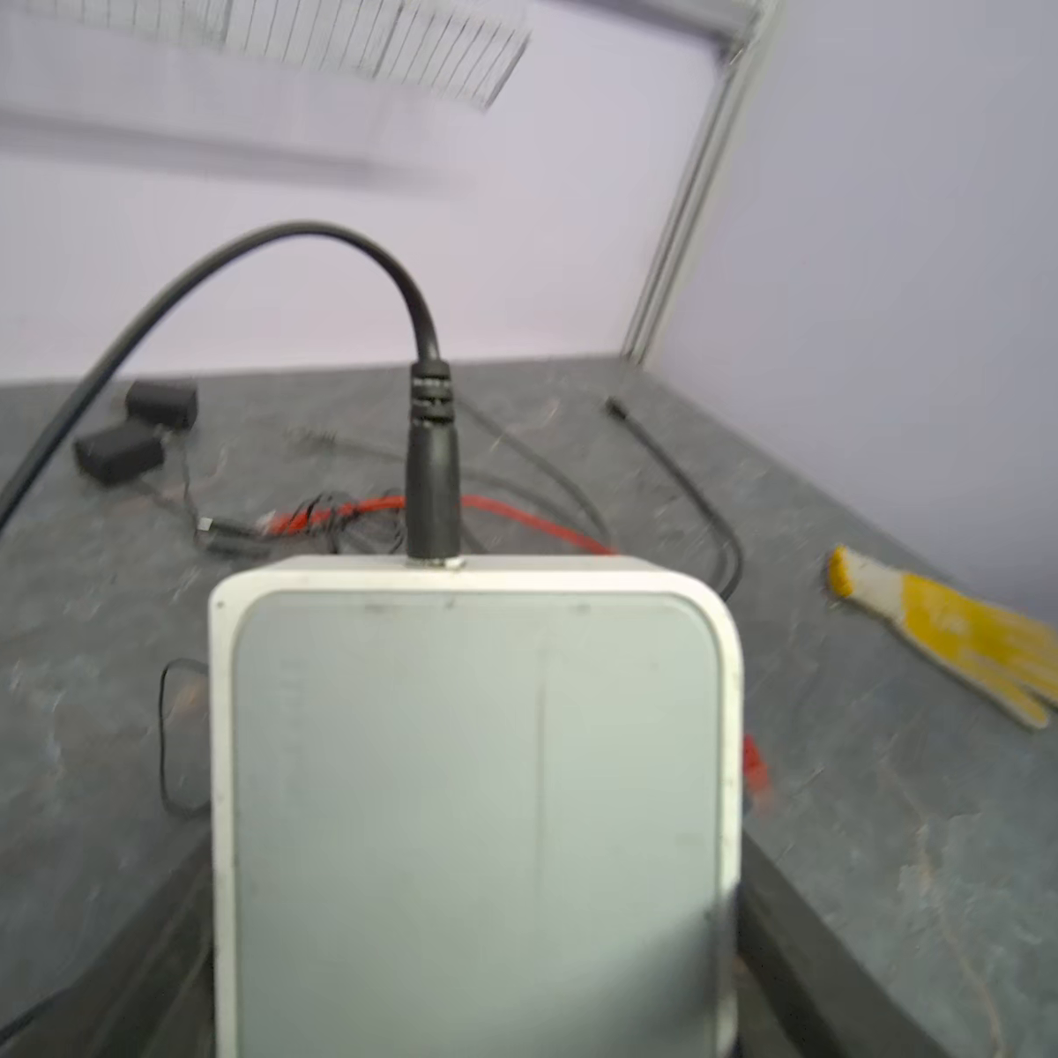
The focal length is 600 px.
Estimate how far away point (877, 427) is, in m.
0.70
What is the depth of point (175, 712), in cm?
31.5
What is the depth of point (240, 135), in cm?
53.2
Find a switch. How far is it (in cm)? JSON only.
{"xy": [473, 804], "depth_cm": 7.7}
